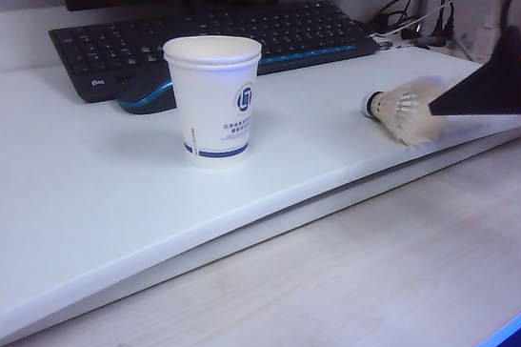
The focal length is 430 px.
Find the true width of the cup at <215, 100>.
[1] 6.0 centimetres
[2] 2.8 centimetres
[3] 12.9 centimetres
Answer: [1]
When you look at this photo, can you tell me which of the two, the cup at <215, 100> or the blue mouse at <149, 92>, is positioned farther away from the camera that took it?
[1] the cup
[2] the blue mouse
Answer: [2]
how long the cup at <215, 100> in real life
[1] 4.9 centimetres
[2] 9.5 centimetres
Answer: [2]
